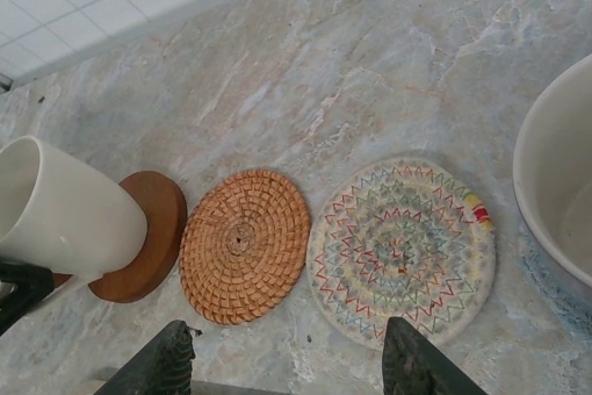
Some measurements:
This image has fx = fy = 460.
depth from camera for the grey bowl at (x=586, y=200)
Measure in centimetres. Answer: Approx. 20.0 centimetres.
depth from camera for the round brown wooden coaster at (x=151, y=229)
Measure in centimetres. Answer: Approx. 35.3 centimetres.
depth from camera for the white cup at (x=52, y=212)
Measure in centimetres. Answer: Approx. 27.8 centimetres.
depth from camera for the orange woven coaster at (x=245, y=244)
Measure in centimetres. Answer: Approx. 30.6 centimetres.
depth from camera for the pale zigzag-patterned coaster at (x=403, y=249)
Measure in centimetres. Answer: Approx. 24.5 centimetres.
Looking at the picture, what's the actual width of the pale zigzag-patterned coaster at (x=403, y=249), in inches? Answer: Approx. 4.0 inches.
